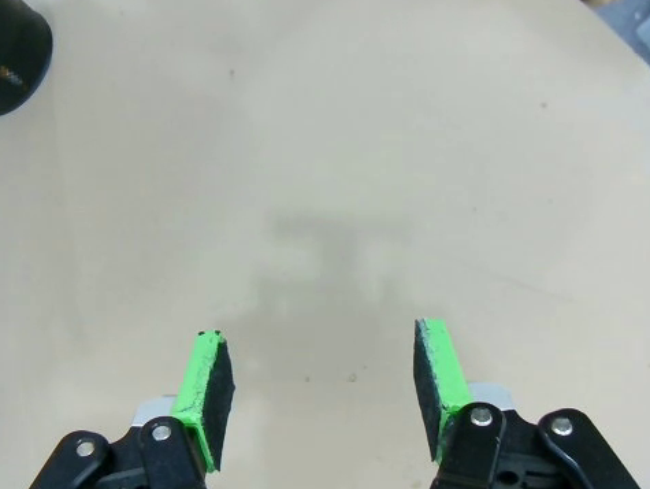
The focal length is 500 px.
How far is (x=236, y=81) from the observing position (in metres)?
0.282

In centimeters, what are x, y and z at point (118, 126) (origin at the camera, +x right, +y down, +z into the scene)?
(-12.5, -7.1, 27.8)

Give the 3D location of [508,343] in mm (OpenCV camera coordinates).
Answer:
(112, 60, 286)

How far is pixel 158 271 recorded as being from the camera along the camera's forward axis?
0.277m

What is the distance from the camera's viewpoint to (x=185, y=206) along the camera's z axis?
10.97 inches

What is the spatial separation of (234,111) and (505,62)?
0.174 metres

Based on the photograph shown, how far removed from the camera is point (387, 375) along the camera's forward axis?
0.282 m

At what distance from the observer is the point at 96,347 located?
0.900 ft

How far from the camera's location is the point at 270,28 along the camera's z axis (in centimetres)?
28.4

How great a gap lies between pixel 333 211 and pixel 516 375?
152 mm

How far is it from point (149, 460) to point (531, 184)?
0.271 m

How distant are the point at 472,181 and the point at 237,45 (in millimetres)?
164

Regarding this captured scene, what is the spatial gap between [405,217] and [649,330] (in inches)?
7.68

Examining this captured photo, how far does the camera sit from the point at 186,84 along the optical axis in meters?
0.280

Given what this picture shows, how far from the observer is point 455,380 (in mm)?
113

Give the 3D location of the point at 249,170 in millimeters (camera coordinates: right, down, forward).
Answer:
(-43, -42, 281)

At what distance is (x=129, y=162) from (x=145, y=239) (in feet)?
0.155

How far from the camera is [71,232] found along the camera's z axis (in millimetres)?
275
